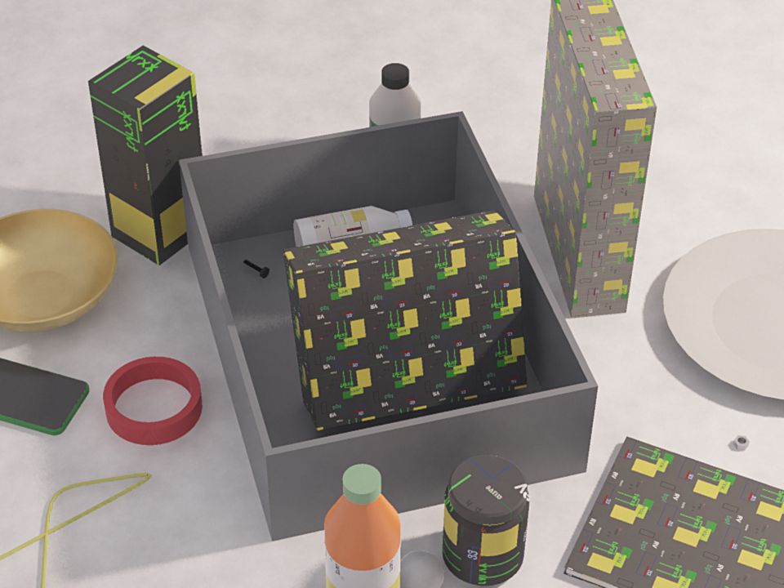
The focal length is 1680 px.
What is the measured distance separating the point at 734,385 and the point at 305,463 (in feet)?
1.505

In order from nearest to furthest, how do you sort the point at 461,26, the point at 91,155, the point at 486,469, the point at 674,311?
the point at 486,469
the point at 674,311
the point at 91,155
the point at 461,26

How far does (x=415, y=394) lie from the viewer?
5.175 feet

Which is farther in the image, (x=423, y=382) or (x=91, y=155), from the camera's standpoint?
(x=91, y=155)

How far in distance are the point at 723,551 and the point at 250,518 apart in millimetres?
425

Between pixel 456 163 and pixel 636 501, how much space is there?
44.6 cm

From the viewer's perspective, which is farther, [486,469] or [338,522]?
[486,469]

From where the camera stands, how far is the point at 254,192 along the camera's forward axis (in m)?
1.743

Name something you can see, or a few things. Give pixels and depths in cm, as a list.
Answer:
- bolt (261, 270): 173.5 cm
- bowl (52, 268): 174.9 cm

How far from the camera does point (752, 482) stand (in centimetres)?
154.6

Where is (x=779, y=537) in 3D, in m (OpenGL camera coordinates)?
(0.346, -0.218, -1.502)

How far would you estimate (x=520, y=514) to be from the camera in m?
1.424

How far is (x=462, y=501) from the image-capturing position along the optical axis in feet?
4.635

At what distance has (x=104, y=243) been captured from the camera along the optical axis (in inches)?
68.20

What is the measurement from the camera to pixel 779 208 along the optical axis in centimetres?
182.8

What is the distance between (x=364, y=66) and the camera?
200.3 cm

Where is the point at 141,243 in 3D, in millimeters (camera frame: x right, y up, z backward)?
(-261, 52, -1755)

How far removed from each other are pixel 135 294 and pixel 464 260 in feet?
1.253
